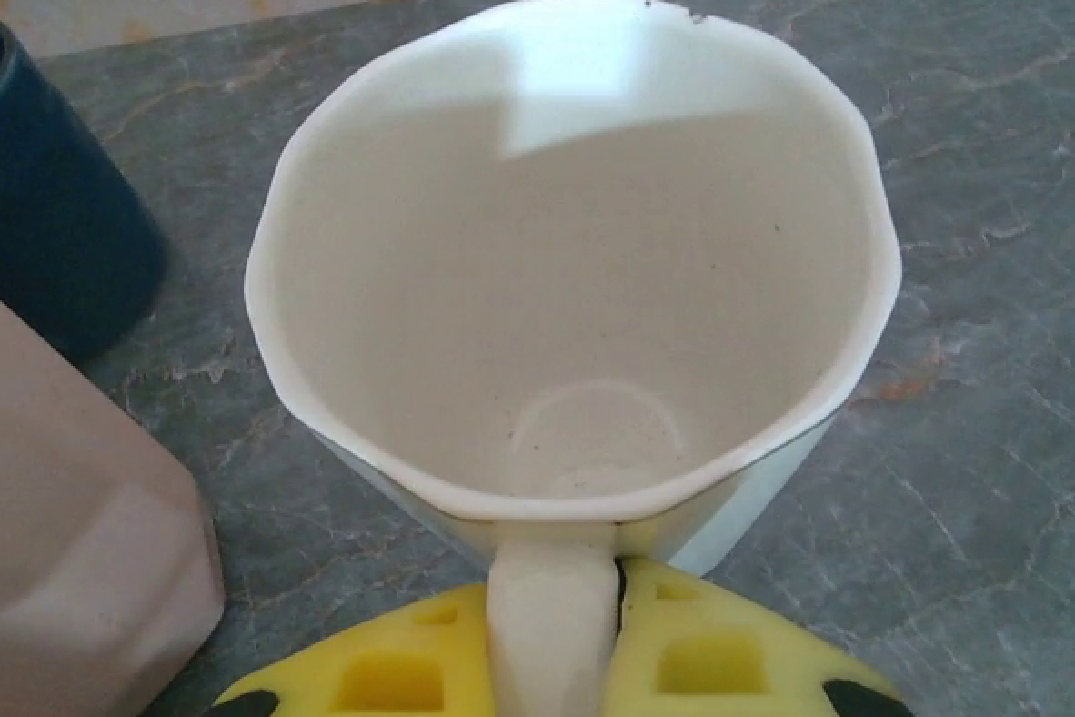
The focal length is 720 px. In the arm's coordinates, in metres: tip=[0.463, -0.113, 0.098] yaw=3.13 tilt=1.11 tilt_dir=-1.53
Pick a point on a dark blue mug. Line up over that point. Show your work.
Dark blue mug: pixel (66, 241)
Spot straight below the gripper: (553, 603)
Gap right in the picture ≈ -0.153 m
Gap up in the picture ≈ 0.125 m
Picture right, in the arm's axes = (cos(yaw), sin(yaw)) = (cos(3.13), sin(3.13)) = (-1.000, 0.012)
Picture up, in the arm's axes = (-sin(yaw), cos(yaw)) = (-0.012, -1.000)
Move = gap right × picture right + gap up × picture up = -0.153 × (-1.000, 0.012) + 0.125 × (-0.012, -1.000) = (0.151, -0.127) m
Goal = tip + move = (0.463, -0.113) + (0.151, -0.127) = (0.614, -0.240) m
Distance to move = √(0.151² + (-0.127)²) = 0.197 m
Lined up to begin with (within 0.02 m)? 0.197 ≥ 0.02, so no
